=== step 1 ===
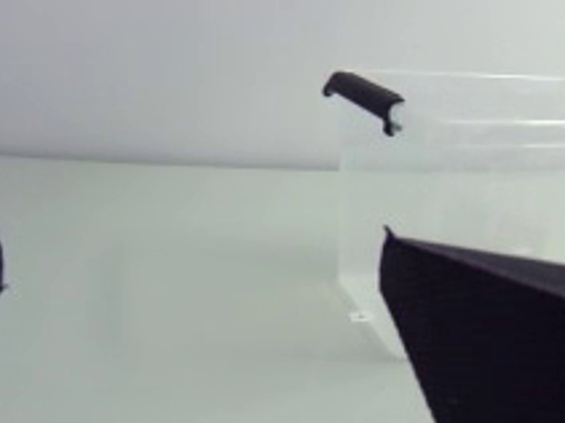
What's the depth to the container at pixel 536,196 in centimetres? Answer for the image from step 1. approximately 38.6 cm
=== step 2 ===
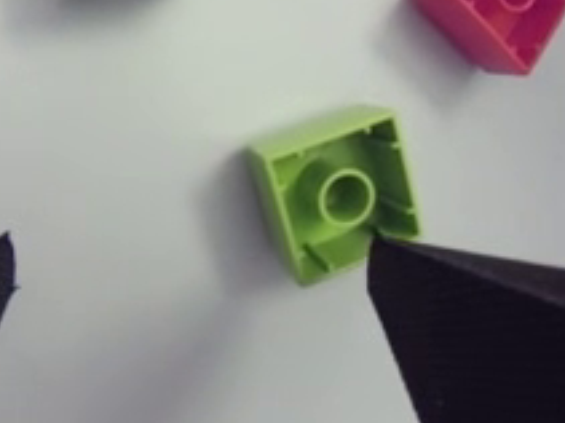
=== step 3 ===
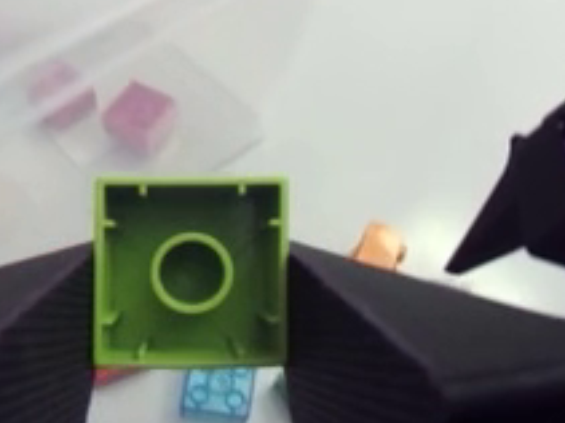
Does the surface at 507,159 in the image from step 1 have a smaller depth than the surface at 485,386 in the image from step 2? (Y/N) N
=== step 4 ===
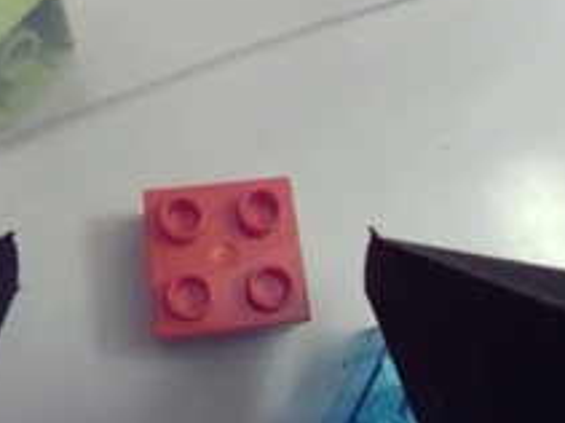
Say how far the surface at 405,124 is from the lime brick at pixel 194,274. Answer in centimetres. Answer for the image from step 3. approximately 30.6 cm
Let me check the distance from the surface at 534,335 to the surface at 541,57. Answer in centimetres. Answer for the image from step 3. approximately 43.9 cm
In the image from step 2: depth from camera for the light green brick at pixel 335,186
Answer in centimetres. approximately 14.0 cm
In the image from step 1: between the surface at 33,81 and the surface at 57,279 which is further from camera the surface at 33,81
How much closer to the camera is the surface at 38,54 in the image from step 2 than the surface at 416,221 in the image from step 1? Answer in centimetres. 25.3 cm
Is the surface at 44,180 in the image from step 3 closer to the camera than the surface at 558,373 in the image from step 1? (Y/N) N
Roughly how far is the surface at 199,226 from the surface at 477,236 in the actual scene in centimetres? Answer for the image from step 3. approximately 21.8 cm
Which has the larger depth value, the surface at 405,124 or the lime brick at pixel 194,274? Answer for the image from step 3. the surface at 405,124
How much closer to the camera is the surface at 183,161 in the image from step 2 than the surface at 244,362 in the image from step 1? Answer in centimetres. 26.5 cm
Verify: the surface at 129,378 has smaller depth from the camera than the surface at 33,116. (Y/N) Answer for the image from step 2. N
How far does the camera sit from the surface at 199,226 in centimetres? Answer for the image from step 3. approximately 10.3 cm
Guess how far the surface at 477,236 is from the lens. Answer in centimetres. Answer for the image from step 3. approximately 29.1 cm
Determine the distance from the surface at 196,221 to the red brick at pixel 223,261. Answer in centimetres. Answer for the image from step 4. approximately 1.0 cm
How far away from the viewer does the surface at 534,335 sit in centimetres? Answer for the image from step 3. approximately 5.7 cm
